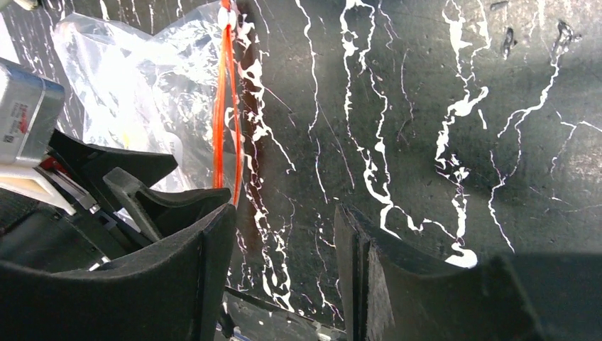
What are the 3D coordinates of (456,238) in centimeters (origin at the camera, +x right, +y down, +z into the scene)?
(10.1, 4.2, 19.9)

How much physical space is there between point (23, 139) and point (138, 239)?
0.08m

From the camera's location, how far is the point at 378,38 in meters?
0.19

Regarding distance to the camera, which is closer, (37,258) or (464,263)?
(37,258)

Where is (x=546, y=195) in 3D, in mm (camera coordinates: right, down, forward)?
(132, 11, 164)

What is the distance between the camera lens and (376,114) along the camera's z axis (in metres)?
0.21

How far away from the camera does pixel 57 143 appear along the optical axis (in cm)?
20.8

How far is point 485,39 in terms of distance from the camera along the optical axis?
0.16 meters

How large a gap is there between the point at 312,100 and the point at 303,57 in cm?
3.1

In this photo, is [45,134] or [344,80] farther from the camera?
[344,80]

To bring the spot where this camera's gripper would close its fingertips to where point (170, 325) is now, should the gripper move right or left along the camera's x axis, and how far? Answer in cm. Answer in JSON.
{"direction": "left", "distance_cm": 2.2}

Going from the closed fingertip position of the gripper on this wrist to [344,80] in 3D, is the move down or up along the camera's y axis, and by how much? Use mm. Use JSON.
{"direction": "up", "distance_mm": 81}

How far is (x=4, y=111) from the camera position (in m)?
0.13

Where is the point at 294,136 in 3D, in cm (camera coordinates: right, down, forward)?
(-0.5, -3.0, 25.2)

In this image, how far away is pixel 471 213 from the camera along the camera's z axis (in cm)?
18.9

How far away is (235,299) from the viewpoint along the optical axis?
389 mm

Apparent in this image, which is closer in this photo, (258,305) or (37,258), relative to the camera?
(37,258)

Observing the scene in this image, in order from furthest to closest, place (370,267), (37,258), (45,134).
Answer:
(37,258) > (45,134) > (370,267)

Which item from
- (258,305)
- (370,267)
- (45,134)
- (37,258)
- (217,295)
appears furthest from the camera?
(258,305)

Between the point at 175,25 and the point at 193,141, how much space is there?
0.12 m

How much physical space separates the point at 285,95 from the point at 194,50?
4.49 inches

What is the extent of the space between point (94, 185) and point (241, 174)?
122 millimetres

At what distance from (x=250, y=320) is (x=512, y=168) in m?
0.33

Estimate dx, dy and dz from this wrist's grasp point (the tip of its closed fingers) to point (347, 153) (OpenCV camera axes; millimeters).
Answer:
(42, -32, 78)

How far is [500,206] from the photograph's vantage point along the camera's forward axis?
17.8 centimetres

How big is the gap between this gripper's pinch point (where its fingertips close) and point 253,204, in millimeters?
163

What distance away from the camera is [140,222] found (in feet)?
0.59
